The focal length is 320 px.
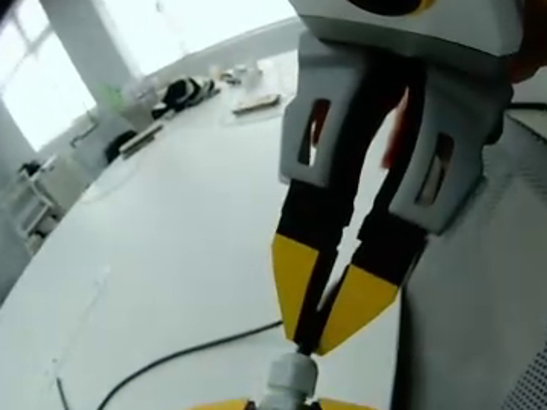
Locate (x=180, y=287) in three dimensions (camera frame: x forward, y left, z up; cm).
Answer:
(49.4, 15.2, -13.0)

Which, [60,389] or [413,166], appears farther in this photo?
[60,389]

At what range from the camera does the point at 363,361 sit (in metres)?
0.296

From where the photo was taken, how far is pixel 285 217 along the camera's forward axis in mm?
126

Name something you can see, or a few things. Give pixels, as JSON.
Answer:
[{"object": "white cable gland", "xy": [287, 387]}]

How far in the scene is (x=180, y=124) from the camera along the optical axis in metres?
1.309

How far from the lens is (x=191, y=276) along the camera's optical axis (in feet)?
1.666

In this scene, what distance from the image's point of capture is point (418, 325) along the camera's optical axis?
0.298 metres

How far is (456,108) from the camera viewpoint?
92 millimetres

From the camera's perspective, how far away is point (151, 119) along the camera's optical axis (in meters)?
1.731

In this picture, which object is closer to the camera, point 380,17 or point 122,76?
point 380,17

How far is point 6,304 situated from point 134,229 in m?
0.620

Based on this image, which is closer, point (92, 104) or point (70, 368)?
point (70, 368)

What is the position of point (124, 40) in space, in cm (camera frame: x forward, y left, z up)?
(241.6, 132.5, 153.5)

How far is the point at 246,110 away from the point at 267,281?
30.30 inches

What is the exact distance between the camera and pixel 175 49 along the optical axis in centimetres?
240.2

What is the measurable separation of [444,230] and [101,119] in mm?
3431

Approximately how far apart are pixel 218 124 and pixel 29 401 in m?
0.974
